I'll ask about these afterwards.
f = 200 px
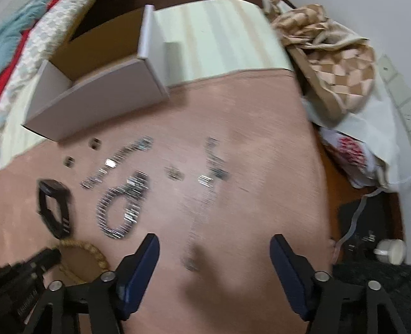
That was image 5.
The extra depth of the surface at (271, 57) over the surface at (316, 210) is 4.9 cm.
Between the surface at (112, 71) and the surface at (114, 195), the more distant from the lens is the surface at (114, 195).
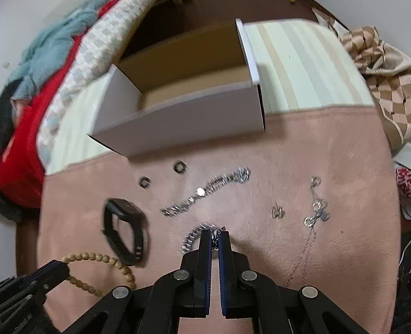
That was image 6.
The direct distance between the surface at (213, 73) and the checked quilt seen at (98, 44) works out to 55.3 cm.
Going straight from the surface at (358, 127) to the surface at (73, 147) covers 43.2 cm.
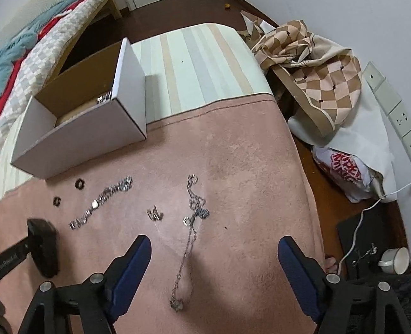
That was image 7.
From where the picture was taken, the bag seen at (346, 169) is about 40.8 cm away.
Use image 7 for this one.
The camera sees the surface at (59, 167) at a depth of 19.5 cm.
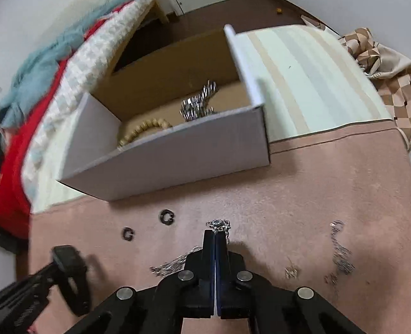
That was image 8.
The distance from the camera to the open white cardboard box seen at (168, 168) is 14.1 cm.
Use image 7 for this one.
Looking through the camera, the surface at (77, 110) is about 24.6 cm away.
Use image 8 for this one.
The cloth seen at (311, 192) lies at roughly 12.8 cm from the camera.
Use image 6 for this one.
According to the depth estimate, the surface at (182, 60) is 22.9 cm from the camera.
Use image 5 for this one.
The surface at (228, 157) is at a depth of 17.5 cm.
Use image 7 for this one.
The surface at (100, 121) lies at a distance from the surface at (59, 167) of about 10.3 cm.
